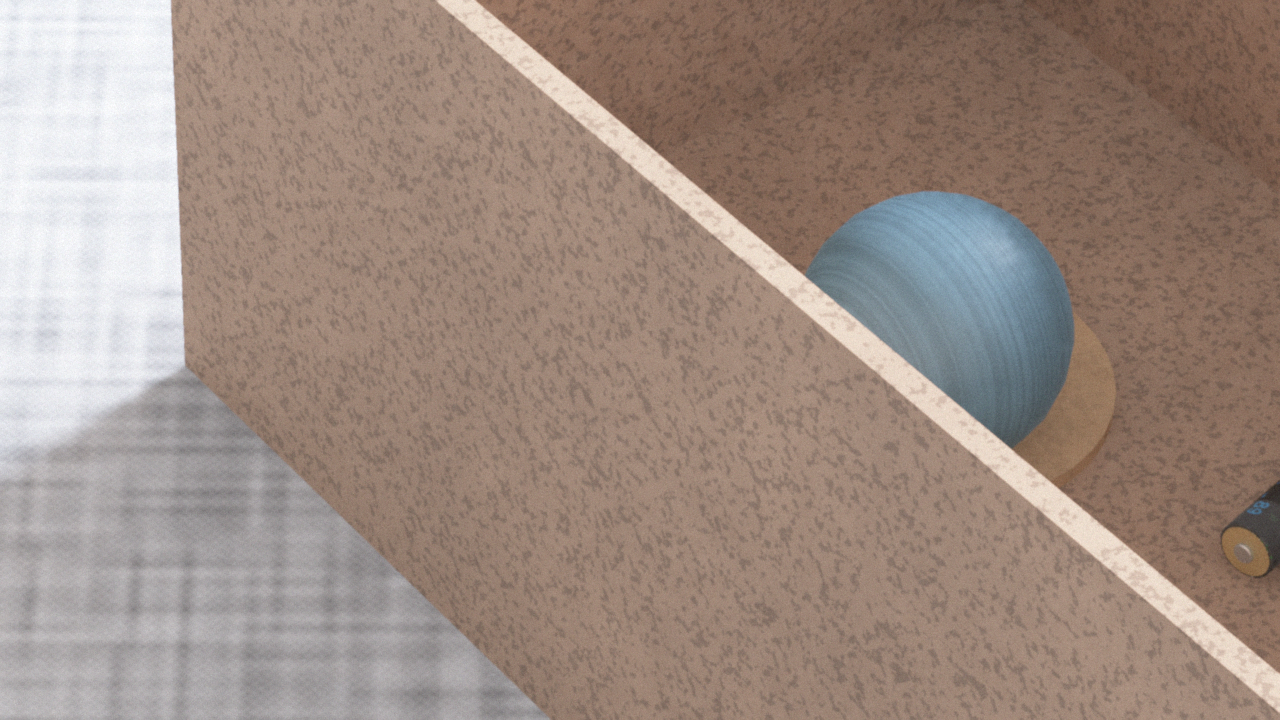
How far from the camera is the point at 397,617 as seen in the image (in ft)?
3.49

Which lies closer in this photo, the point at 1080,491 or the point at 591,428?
the point at 591,428

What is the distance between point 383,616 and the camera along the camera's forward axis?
1.06 meters

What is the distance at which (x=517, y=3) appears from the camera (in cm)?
111.8

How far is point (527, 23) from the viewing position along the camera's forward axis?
1.12 metres

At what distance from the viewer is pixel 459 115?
966mm

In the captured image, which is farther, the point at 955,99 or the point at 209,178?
the point at 955,99

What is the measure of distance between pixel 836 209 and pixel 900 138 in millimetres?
33

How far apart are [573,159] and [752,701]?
11.8 cm

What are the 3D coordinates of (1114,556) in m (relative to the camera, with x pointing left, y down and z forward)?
(-0.084, 0.035, 0.841)

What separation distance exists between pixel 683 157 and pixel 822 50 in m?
0.05

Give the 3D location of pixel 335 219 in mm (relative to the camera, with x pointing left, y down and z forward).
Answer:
(66, -30, 1030)

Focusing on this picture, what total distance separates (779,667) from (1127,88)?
12.11 inches

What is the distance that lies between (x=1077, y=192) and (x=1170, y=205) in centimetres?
2.3

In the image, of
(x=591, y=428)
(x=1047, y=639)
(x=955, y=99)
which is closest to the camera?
(x=1047, y=639)

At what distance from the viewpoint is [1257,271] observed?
1.16m

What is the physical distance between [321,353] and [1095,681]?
26.3 centimetres

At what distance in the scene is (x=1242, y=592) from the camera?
1.07 meters

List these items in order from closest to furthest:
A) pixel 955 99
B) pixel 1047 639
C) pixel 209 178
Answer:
pixel 1047 639 < pixel 209 178 < pixel 955 99

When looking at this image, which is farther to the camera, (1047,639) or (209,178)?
(209,178)

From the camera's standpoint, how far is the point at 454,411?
1.02 metres

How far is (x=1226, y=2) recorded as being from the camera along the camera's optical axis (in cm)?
116.8

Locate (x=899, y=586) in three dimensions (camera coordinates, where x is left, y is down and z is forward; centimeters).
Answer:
(-4.9, 4.3, 89.9)
